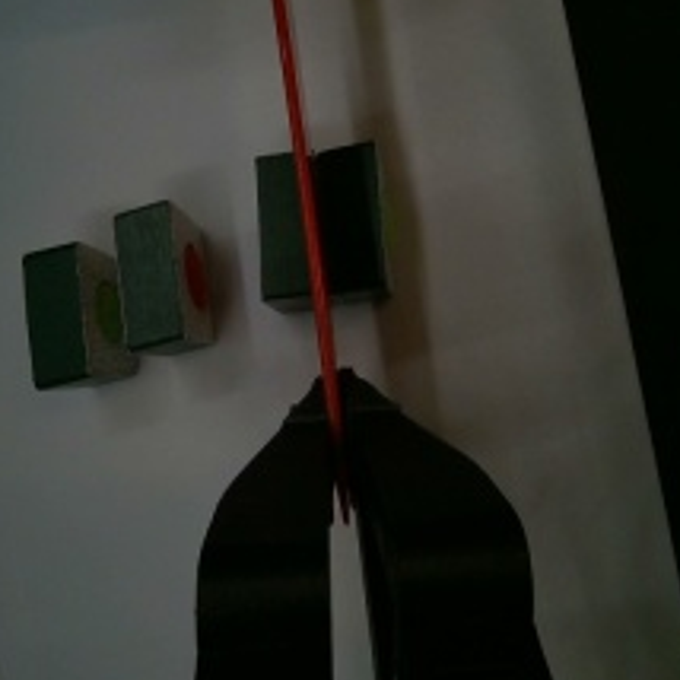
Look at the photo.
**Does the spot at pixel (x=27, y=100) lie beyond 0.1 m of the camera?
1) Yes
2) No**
1

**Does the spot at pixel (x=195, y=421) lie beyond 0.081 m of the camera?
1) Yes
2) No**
1

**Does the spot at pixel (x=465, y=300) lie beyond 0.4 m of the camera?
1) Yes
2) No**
2

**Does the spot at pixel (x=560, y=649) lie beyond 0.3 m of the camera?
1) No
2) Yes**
1

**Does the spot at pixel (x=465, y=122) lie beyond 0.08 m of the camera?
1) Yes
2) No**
1

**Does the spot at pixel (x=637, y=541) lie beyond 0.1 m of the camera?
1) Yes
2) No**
1

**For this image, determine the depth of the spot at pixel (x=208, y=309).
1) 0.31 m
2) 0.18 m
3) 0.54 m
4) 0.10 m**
2

